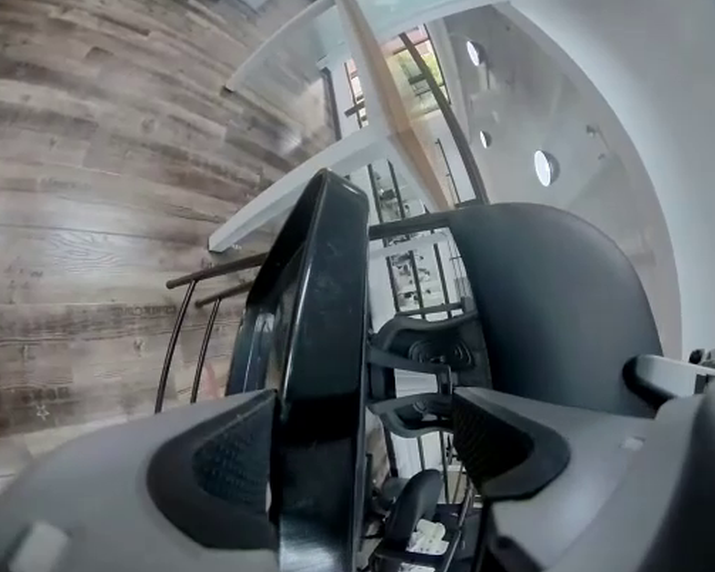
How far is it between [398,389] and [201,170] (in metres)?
1.13

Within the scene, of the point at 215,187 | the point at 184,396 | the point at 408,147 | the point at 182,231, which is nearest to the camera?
the point at 408,147

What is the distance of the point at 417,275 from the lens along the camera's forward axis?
4.827ft

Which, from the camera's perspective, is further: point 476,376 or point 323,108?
point 323,108

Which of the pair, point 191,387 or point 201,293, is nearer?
point 191,387

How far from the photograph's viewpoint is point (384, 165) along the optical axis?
1648 mm

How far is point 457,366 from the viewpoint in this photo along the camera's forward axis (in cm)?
67.6

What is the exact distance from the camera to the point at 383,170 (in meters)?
1.66

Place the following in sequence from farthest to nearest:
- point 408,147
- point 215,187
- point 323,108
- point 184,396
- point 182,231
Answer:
point 323,108 → point 215,187 → point 182,231 → point 184,396 → point 408,147

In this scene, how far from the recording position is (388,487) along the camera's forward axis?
122.4cm

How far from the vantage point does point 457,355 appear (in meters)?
0.69

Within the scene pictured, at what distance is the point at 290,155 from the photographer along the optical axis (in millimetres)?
1170

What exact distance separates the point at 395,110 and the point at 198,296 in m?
0.77

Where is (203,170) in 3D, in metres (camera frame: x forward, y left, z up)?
(0.703, 0.619, 0.461)

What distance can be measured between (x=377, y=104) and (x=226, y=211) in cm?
72.5

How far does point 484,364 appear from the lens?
60.1 cm

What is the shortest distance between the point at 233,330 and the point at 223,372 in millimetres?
152

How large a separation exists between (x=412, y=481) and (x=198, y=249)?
1.30 m

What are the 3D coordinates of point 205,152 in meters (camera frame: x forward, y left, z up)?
(0.709, 0.636, 0.548)

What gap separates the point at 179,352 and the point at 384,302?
1.28 meters

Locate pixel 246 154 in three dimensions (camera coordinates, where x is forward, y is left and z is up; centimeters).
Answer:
(89.4, 54.6, 63.7)

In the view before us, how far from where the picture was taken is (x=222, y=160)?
0.78 meters

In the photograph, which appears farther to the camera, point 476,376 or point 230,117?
point 230,117
